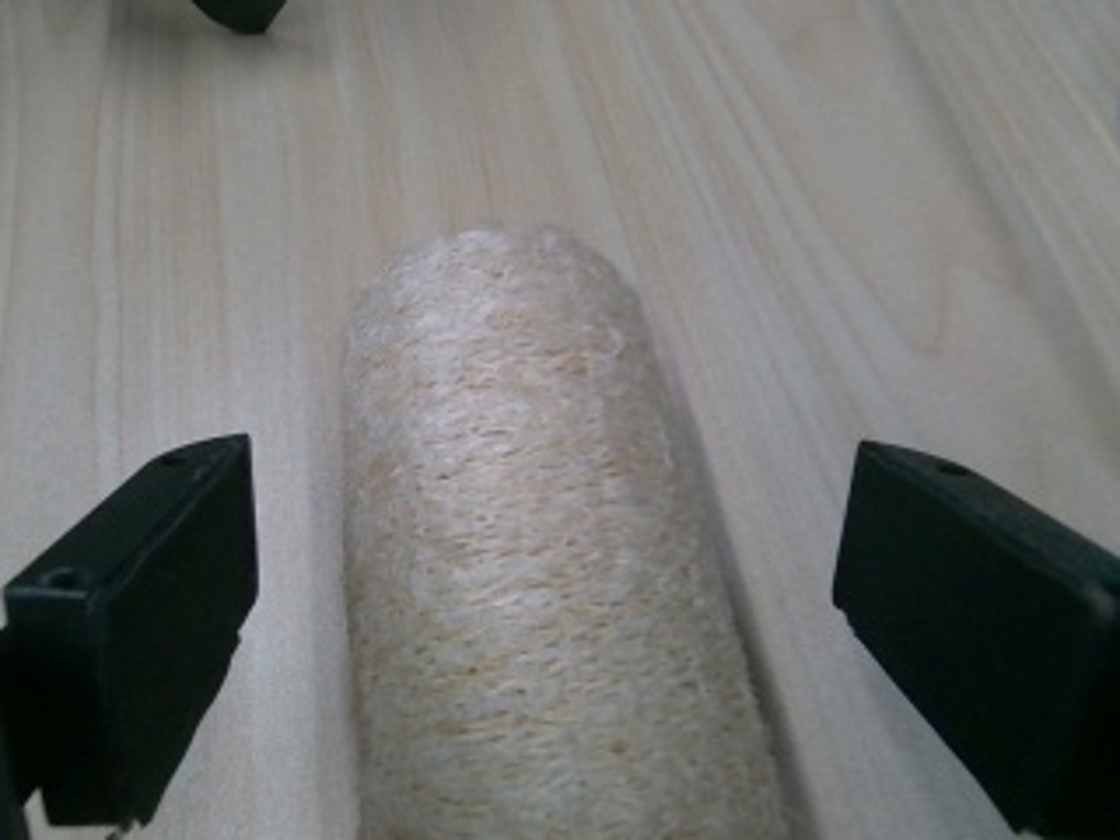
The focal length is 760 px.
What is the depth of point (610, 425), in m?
0.091
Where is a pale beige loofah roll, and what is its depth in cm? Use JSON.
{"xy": [558, 708], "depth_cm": 7.5}
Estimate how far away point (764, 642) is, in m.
0.122
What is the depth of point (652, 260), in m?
0.152
